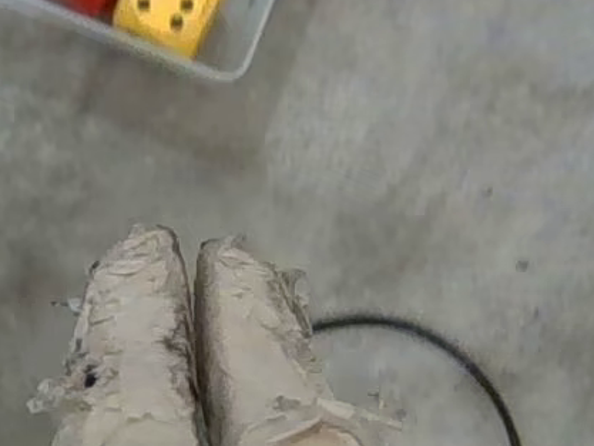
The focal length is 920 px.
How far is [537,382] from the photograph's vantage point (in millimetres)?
588

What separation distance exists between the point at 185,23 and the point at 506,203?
0.222 metres

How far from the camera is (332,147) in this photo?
57.2 cm

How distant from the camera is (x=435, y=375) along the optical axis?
1.892 feet

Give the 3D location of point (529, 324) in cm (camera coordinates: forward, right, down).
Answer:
(58.9, 13.6, 6.3)

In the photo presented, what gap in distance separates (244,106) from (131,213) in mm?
93

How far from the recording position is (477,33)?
0.590m

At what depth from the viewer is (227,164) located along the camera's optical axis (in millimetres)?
561

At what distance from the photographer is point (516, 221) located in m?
0.589

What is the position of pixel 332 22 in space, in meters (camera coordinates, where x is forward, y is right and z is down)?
(0.575, 0.017, -0.118)

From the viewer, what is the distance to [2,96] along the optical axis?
541 millimetres

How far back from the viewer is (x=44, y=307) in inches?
21.22

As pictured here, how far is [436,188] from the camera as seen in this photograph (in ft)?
1.909

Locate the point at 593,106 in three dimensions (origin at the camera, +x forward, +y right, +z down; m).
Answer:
(0.600, 0.170, -0.067)
